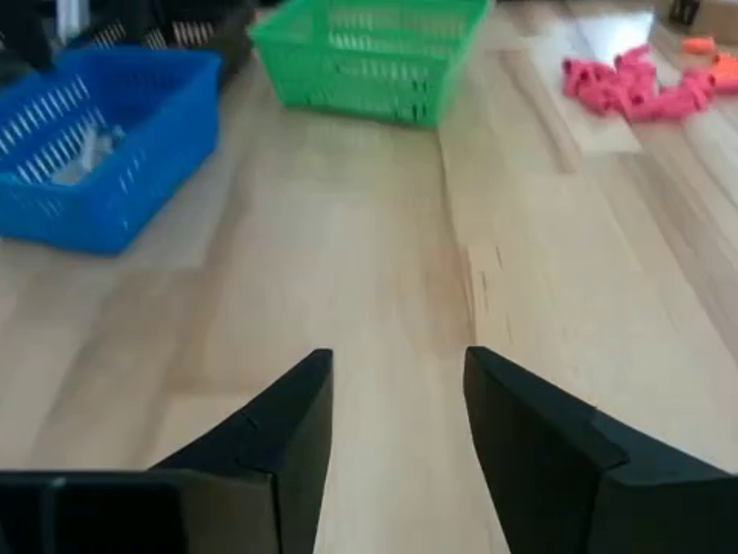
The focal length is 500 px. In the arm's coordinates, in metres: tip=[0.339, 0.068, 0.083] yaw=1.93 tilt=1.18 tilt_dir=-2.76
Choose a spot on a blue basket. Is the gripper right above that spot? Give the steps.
Blue basket: at (140, 91)
Where the gripper would land: (399, 526)
Offset right in the image ≈ -0.164 m
Offset up in the image ≈ 0.273 m
Image right, in the arm's axes = (cos(yaw), sin(yaw)) = (cos(1.93), sin(1.93)) = (-0.352, 0.936)
Image up, in the arm's axes = (-sin(yaw), cos(yaw)) = (-0.936, -0.352)
Move = offset right * image right + offset up * image up = -0.164 * (-0.352, 0.936) + 0.273 * (-0.936, -0.352) = (-0.198, -0.250) m
Target = tip + move = (0.339, 0.068) + (-0.198, -0.250) = (0.141, -0.182) m
Length of the move = sqrt((-0.198)^2 + (-0.250)^2) = 0.319 m
Lined up (within 0.02 m)? 0.319 >= 0.02, so no
